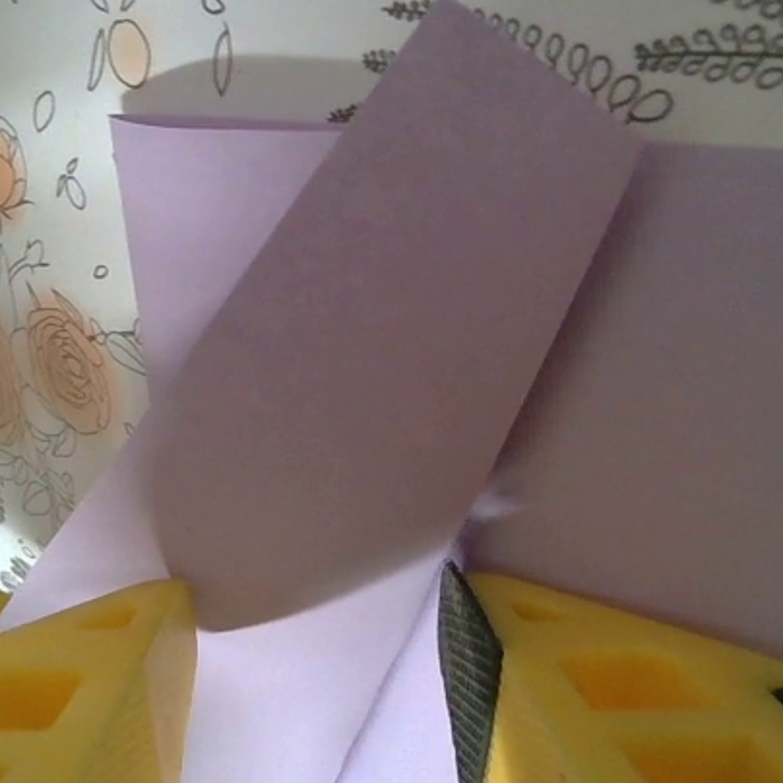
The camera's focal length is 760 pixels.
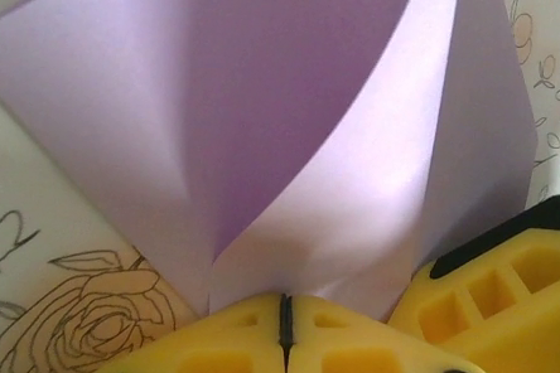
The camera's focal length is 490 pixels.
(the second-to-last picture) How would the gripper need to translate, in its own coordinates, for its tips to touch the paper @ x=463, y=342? 1.4 centimetres right, 3.7 centimetres up, 0.1 centimetres back
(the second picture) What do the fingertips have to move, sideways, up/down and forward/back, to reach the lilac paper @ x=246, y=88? 0.6 centimetres left, 4.5 centimetres up, 0.3 centimetres forward
